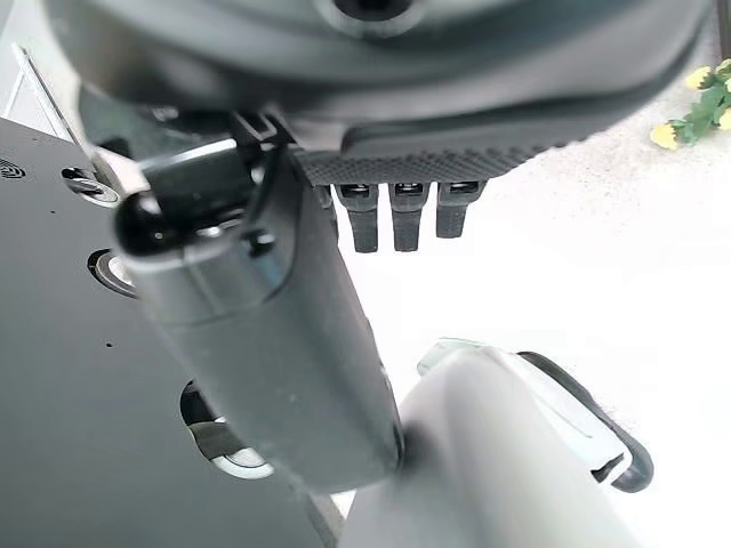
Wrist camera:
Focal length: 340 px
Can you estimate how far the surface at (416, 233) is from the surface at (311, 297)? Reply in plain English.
Close to 10.4 cm.

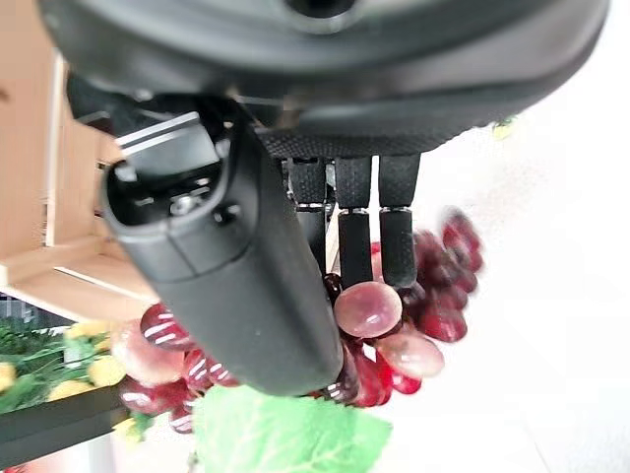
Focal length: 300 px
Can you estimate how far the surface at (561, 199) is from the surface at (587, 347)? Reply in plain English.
Close to 21.3 cm.

